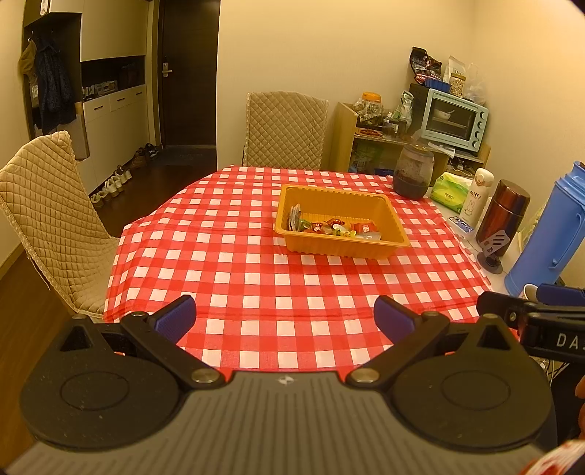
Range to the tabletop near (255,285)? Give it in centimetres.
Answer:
Roughly 48.1 centimetres from the viewpoint.
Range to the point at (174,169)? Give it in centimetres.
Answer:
Roughly 272.4 centimetres from the viewpoint.
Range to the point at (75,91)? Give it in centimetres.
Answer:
Roughly 151.0 centimetres from the viewpoint.
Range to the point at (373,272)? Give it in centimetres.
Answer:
Roughly 52.9 centimetres from the viewpoint.
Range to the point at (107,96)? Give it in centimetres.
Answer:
Roughly 193.5 centimetres from the viewpoint.
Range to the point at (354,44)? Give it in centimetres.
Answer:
Roughly 130.4 centimetres from the viewpoint.
